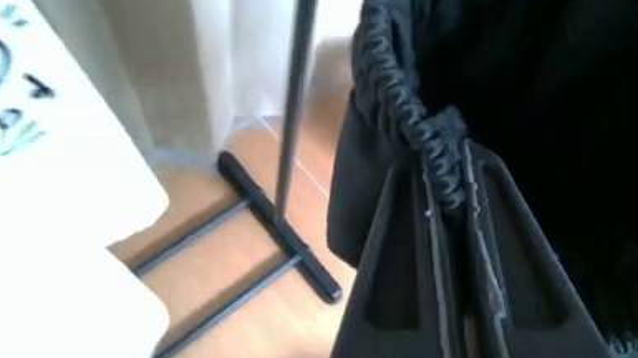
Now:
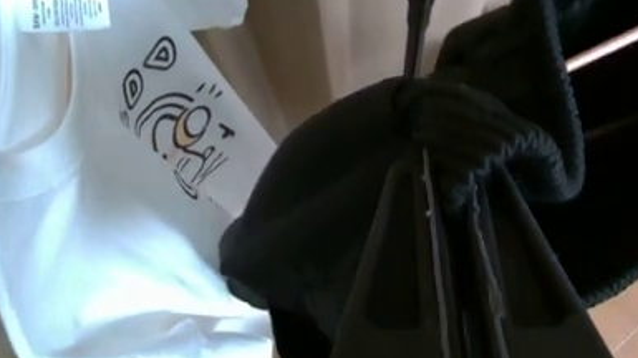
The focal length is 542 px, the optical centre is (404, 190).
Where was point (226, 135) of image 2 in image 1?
[38, 93]
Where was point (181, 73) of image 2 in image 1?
out of view
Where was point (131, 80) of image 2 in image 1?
out of view
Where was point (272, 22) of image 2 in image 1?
out of view
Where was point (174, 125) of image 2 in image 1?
out of view
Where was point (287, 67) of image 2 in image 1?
[145, 43]
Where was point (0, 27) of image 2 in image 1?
out of view
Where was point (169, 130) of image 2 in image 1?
out of view
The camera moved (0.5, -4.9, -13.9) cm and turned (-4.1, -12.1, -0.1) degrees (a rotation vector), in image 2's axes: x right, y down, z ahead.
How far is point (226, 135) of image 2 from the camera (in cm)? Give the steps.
Same point in image 1: (38, 93)
Lens distortion: small
Corrected for the turn = (38, 93) rotated by (4.1, 12.1, 0.1) degrees = (182, 65)
Disparity in y = 65 − 135 = -70 px
Pixels from centre = 65 − 190 = -125 px
Depth = (focal length × move down − pixels from centre × move ahead) / disparity = (542 × (-4.9) − (-125) × (-13.9)) / (-70) = (-2655.8 − 1737.5) / (-70) = -4393.3 / (-70) = 62.8 cm
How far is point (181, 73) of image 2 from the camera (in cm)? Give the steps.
Same point in image 1: out of view, so can't triangulate
Depth by eye ≈ 49.9 cm
